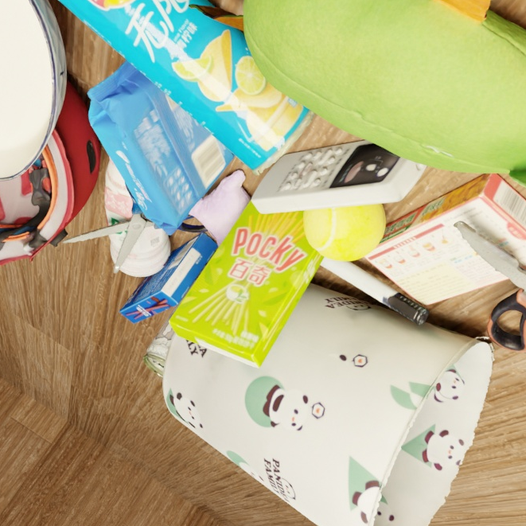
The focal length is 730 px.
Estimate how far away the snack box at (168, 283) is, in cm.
84.7
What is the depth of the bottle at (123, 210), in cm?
75.6
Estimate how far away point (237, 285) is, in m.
0.606
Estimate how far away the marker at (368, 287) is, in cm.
65.2
